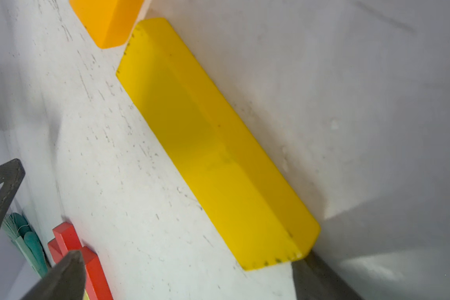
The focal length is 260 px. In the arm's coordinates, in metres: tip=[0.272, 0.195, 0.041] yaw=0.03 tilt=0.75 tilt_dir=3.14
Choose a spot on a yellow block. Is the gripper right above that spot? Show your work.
Yellow block: pixel (268, 229)
Where the gripper would land: (233, 217)
Error right in the image ≈ 0.021 m
Error up in the image ≈ 0.019 m (measured in the arm's xy plane; from this camera angle, the point appears below the landing spot)
Image right, in the arm's axes = (cos(yaw), sin(yaw)) = (cos(0.03), sin(0.03)) = (1.000, 0.030)
Image up, in the arm's axes = (-sin(yaw), cos(yaw)) = (-0.030, 1.000)
Move = error right × image right + error up × image up = 0.021 × (1.000, 0.030) + 0.019 × (-0.030, 1.000) = (0.020, 0.020) m
Target = tip + move = (0.272, 0.195) + (0.020, 0.020) = (0.292, 0.215) m
Distance to move = √(0.020² + 0.020²) = 0.028 m
Lined up (within 0.02 m)? 0.028 ≥ 0.02, so no
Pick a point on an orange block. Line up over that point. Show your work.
Orange block: pixel (96, 286)
Where the gripper would land: (233, 217)
Error right in the image ≈ -0.138 m
Error up in the image ≈ -0.174 m
Image right, in the arm's axes = (cos(yaw), sin(yaw)) = (cos(0.03), sin(0.03)) = (1.000, 0.030)
Image up, in the arm's axes = (-sin(yaw), cos(yaw)) = (-0.030, 1.000)
Move = error right × image right + error up × image up = -0.138 × (1.000, 0.030) + (-0.174) × (-0.030, 1.000) = (-0.133, -0.178) m
Target = tip + move = (0.272, 0.195) + (-0.133, -0.178) = (0.139, 0.017) m
Distance to move = √((-0.133)² + (-0.178)²) = 0.222 m
Lined up before moving (within 0.02 m)? 0.222 ≥ 0.02, so no
